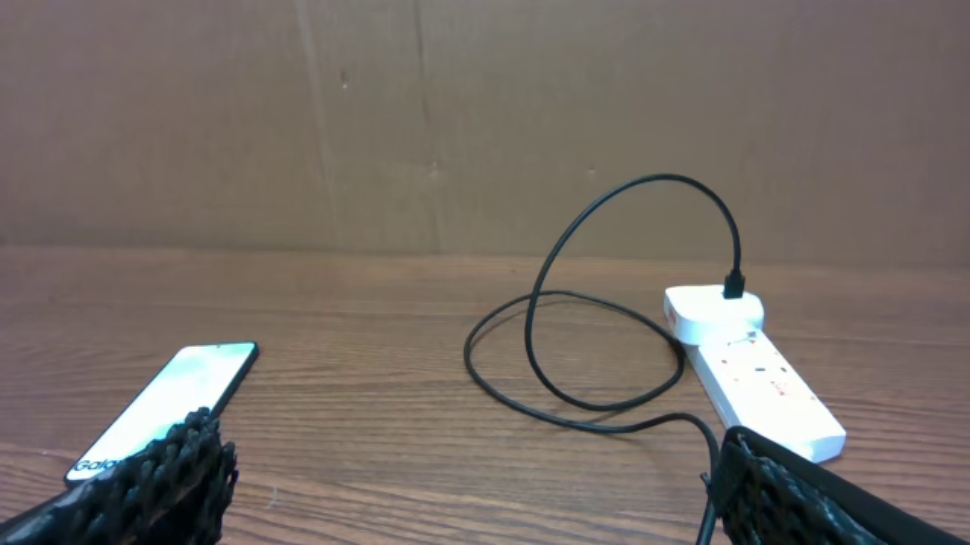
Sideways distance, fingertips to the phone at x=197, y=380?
24.1 cm to the left
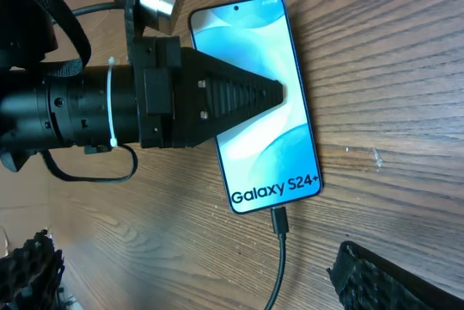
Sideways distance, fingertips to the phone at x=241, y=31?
2.9 cm to the right
